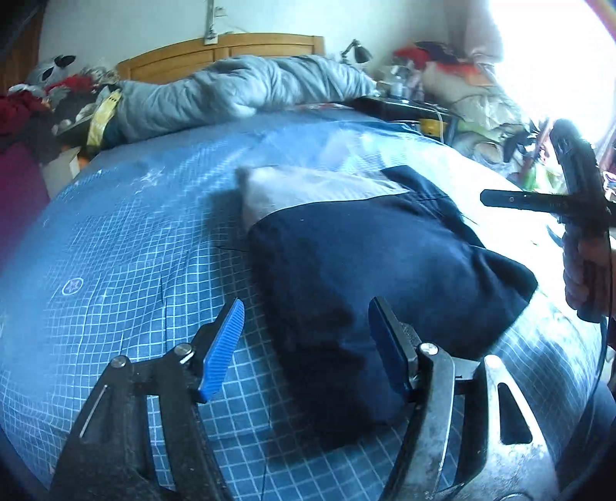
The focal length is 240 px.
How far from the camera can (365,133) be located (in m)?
0.725

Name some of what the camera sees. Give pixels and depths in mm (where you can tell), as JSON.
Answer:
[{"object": "blue checked bedspread", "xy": [126, 246], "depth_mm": 267}, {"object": "white band", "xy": [314, 185]}, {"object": "wooden headboard", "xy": [223, 50]}, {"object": "grey duvet", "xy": [239, 93], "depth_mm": 840}]

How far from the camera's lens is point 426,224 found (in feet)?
0.829

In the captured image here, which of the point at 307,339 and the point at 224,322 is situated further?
the point at 307,339

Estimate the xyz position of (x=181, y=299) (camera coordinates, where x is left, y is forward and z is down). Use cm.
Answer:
(12.3, 20.8, 5.4)

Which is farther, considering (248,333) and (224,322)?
(248,333)

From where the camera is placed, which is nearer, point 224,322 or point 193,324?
point 224,322

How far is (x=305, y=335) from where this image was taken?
6.13 inches

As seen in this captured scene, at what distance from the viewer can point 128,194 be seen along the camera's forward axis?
0.394m

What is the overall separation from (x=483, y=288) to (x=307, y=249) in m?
0.187

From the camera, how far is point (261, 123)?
32.69 inches

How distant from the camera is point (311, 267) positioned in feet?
0.652

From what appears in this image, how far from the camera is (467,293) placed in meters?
0.183

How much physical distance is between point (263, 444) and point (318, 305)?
11.3cm

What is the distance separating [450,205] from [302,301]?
9.99 inches

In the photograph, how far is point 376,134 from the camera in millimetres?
733

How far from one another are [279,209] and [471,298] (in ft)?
0.746

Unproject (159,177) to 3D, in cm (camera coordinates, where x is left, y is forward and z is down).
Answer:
(33.2, 45.0, -15.8)
